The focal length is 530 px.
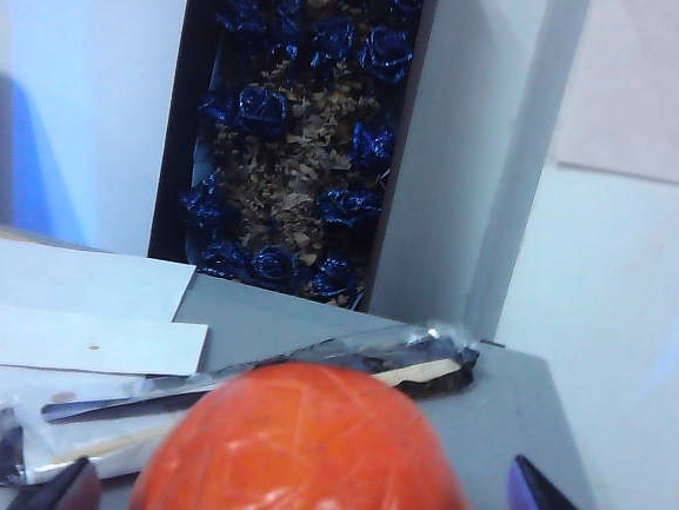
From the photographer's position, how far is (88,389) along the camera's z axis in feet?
0.712

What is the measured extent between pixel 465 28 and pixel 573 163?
23.7cm

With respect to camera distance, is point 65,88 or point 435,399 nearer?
point 435,399

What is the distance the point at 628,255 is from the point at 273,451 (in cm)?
39.8

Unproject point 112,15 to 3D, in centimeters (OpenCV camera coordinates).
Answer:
(-25.8, -27.2, 61.9)

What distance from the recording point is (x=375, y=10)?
496mm

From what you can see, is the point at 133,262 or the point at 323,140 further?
the point at 323,140

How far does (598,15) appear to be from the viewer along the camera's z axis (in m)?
0.373

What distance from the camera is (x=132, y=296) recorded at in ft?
0.999

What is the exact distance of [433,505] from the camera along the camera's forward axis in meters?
0.098

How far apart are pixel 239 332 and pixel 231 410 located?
0.175m

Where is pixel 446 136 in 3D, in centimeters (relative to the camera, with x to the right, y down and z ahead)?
(12.0, -13.3, 59.6)

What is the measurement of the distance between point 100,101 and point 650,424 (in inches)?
26.36

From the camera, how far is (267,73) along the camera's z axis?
518 mm

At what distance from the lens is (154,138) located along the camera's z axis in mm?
653

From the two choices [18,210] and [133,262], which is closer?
[133,262]

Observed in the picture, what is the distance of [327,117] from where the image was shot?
513 mm
